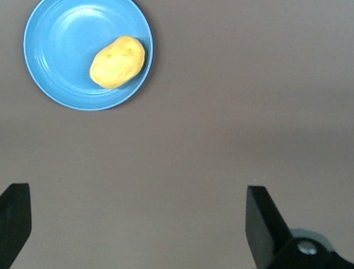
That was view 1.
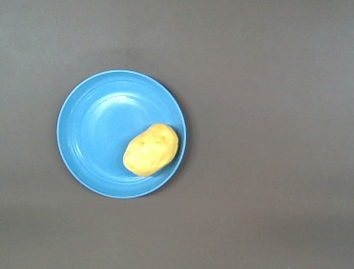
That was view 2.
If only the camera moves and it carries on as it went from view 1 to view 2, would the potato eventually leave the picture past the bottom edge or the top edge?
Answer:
The bottom edge.
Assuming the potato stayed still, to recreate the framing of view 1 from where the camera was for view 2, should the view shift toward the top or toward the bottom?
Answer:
Toward the bottom.
